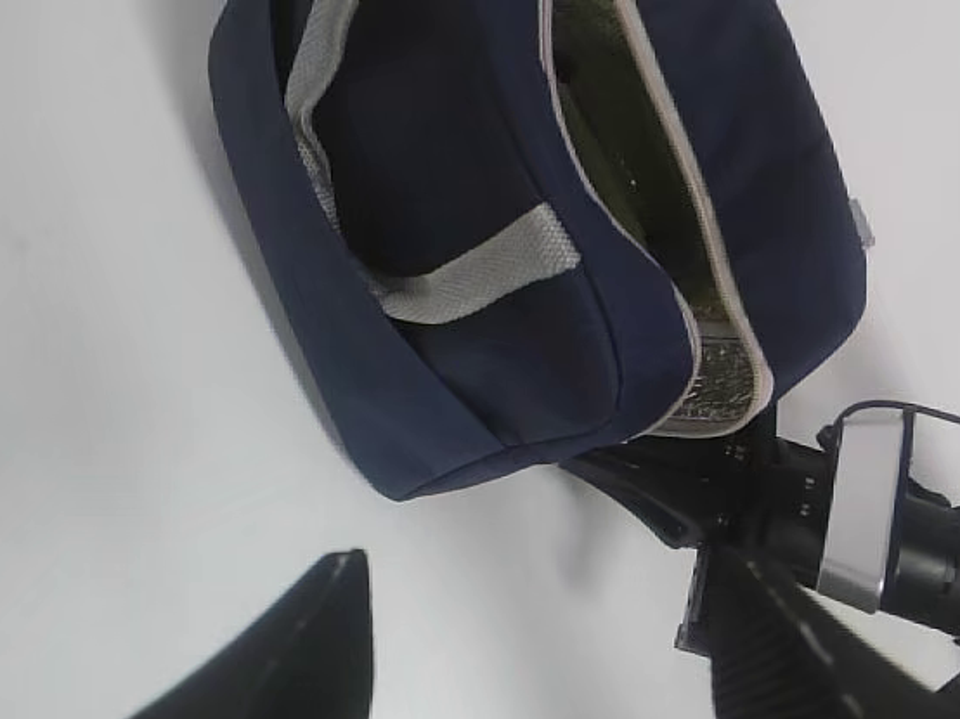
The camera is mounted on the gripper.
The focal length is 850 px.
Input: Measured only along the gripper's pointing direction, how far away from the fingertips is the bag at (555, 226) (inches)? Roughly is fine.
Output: 6 in.
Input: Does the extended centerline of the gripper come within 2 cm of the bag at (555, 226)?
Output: No.
